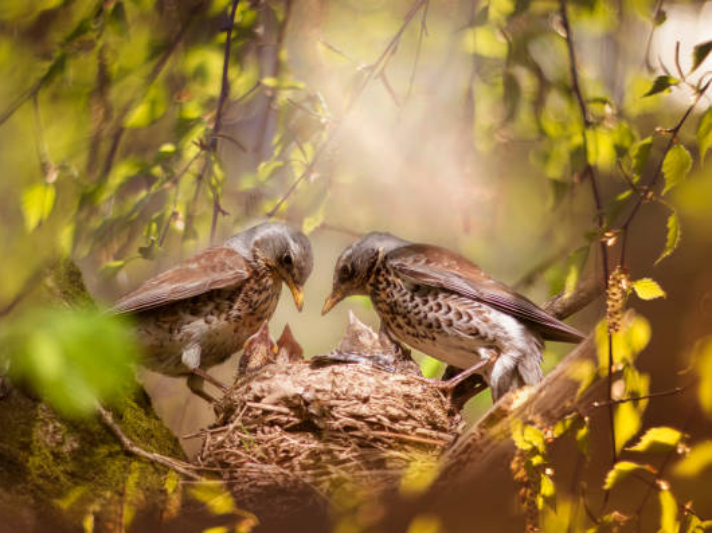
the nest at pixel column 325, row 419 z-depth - 61 cm
